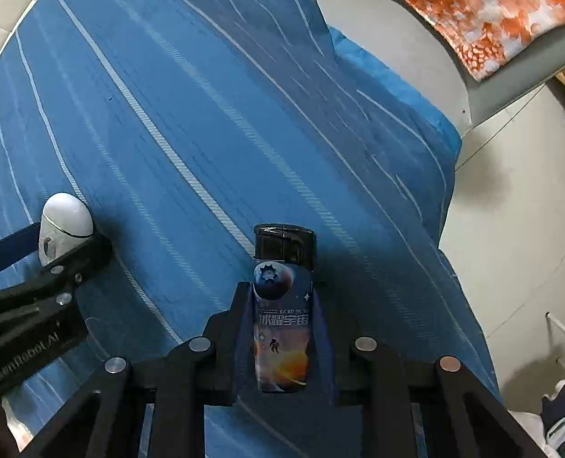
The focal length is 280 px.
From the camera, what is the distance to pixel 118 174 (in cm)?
13.4

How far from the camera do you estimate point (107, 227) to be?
13.8 cm

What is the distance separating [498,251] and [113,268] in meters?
0.985

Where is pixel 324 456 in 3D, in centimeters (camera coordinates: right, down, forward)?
(2.6, 14.1, 13.0)

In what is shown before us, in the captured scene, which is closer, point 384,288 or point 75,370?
point 384,288

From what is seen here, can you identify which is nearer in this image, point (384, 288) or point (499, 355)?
point (384, 288)

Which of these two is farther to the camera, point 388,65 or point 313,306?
point 388,65

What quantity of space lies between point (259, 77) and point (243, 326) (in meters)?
0.110

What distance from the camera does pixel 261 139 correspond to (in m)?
0.120

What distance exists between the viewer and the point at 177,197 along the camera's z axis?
129 mm

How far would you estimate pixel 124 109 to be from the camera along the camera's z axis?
13.0 cm

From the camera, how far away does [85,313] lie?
148 mm

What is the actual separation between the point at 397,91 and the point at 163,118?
0.365 m

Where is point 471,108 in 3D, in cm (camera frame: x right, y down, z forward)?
(31.6, -19.7, 35.7)

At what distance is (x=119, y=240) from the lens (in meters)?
0.137

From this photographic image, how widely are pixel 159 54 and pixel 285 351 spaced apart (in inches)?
6.46

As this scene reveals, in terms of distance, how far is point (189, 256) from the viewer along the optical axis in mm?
131

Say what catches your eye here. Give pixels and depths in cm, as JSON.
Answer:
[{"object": "lighter", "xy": [282, 310], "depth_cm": 10.3}]
